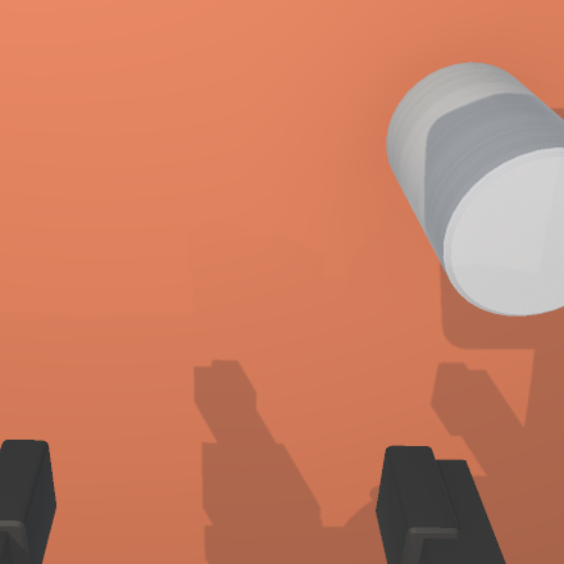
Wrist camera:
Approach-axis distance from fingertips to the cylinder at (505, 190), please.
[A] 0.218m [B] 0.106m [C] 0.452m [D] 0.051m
D
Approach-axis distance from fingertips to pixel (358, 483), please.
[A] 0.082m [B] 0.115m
B
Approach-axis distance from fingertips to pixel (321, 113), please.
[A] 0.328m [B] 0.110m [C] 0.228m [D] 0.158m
B
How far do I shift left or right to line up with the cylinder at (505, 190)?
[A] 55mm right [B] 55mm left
A
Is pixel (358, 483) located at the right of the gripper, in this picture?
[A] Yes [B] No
A
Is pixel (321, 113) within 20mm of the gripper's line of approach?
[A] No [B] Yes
A
